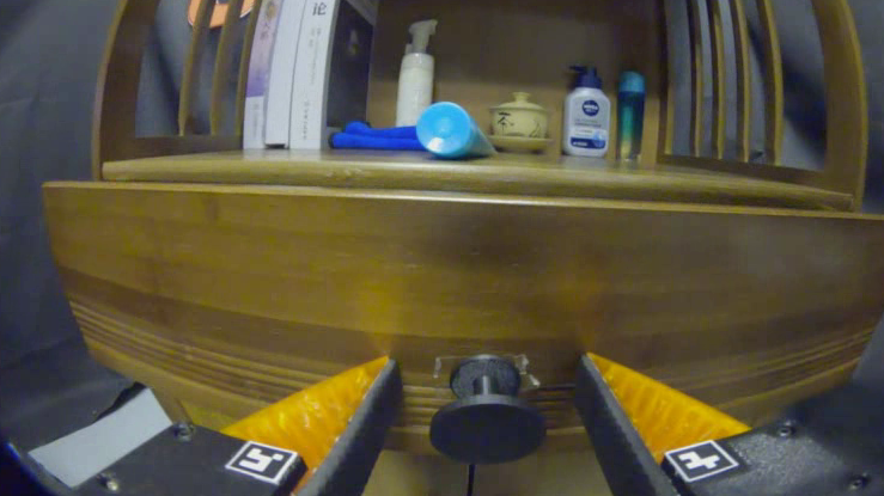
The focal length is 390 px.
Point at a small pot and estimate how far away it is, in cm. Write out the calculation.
Pixel: (519, 118)
Edges: (490, 113), (548, 116)
Apparent size = sqrt((548 - 490)**2 + (116 - 113)**2) = 58 px
True size ~ 6.7 cm
Depth = focal length * true size / apparent size = 390 * 6.7 / 58 = 45.1 cm
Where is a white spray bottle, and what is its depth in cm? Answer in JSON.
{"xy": [413, 95], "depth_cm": 44.5}
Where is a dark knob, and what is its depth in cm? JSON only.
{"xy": [487, 426], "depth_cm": 11.2}
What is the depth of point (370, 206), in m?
0.134
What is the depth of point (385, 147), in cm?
35.3
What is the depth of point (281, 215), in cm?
13.3
